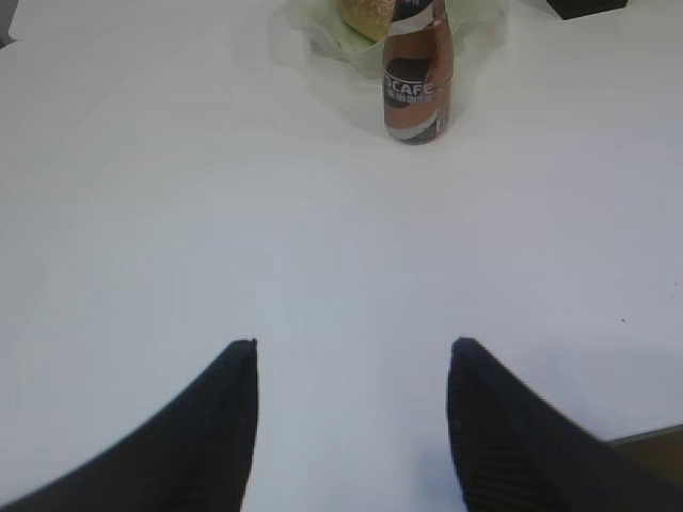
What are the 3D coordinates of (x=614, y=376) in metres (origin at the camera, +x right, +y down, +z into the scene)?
(0.169, 0.085, 0.329)

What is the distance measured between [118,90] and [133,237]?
0.209 metres

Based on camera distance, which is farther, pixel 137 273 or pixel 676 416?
pixel 137 273

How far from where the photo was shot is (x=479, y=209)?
41.6 cm

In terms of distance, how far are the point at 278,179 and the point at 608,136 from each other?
0.285 meters

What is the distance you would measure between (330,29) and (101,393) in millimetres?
425

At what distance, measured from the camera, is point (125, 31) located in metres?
0.627

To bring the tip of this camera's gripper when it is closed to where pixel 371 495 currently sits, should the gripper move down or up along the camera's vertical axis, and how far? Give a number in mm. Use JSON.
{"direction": "down", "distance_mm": 114}

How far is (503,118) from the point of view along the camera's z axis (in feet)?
1.564

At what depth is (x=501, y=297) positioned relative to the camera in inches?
14.50

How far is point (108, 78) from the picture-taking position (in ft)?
1.880

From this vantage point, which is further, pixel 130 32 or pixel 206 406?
pixel 130 32

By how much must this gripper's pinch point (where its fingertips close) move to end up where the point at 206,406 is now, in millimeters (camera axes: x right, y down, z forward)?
(-25, -4, -33)

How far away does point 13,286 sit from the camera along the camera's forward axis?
16.38 inches

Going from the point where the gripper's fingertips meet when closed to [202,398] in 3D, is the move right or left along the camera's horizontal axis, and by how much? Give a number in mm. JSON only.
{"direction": "left", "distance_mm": 26}

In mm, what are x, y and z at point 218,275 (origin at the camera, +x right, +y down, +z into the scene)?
(-95, 28, 402)

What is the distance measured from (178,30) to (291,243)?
1.159 ft

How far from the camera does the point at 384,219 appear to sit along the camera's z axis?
1.375 feet

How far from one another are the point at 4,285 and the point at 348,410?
29.2 cm

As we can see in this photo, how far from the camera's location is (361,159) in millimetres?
462

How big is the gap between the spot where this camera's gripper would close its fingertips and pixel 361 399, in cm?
22.6

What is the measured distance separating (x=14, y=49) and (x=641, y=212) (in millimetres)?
687

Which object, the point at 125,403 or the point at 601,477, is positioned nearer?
the point at 601,477

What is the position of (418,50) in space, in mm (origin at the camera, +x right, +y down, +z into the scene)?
(57, -141, 395)

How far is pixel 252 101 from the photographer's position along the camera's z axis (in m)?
0.525

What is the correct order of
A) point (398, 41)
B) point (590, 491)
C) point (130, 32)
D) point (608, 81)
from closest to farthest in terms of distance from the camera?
point (590, 491)
point (398, 41)
point (608, 81)
point (130, 32)

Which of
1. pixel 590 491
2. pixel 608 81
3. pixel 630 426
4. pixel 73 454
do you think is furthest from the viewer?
pixel 608 81
